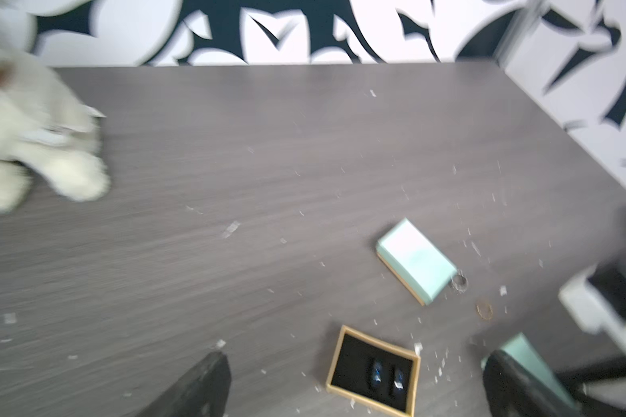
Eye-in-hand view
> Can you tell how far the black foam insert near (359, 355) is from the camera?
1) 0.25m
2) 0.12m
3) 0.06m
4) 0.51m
1
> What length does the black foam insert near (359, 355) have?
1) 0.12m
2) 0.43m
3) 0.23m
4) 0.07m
4
